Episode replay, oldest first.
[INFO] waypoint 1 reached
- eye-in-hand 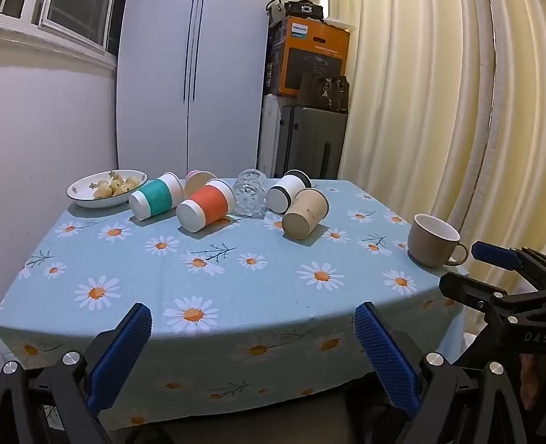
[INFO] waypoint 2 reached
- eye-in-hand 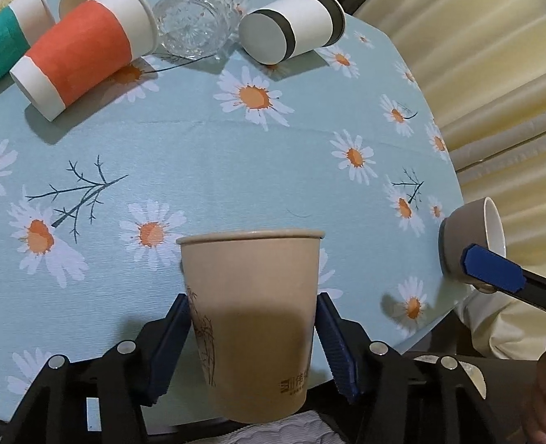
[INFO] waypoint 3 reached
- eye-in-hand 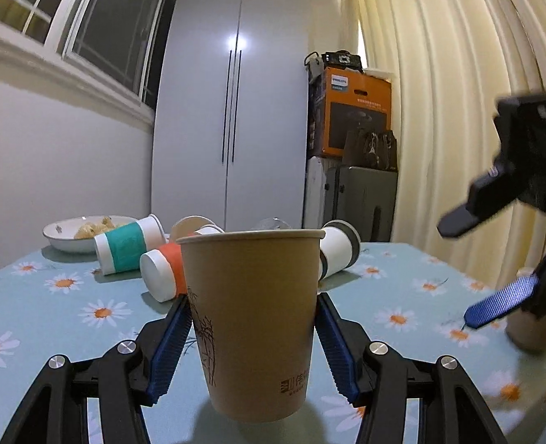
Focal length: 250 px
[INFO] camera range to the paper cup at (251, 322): 8.9cm
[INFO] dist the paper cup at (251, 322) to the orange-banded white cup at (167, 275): 16.6cm
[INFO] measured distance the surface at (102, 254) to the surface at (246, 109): 147.0cm
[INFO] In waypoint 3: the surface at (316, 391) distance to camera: 14.1cm
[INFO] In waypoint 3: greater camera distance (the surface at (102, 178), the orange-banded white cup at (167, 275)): The surface at (102, 178)
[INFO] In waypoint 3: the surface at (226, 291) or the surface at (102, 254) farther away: The surface at (102, 254)
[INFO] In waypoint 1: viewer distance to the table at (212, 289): 30.0cm
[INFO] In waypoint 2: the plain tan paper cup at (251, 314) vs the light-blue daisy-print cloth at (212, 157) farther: The light-blue daisy-print cloth
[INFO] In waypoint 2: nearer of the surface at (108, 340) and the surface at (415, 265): The surface at (108, 340)
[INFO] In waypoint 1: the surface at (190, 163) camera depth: 168.9cm
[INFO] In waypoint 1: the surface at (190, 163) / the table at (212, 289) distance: 155.9cm
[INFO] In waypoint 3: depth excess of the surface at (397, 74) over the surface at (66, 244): 89.6cm
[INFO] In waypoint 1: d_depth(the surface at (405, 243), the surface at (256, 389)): 14.9cm
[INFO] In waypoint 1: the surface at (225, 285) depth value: 31.0cm
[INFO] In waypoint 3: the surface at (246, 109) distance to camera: 151.9cm
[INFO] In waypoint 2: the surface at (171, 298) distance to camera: 13.2cm
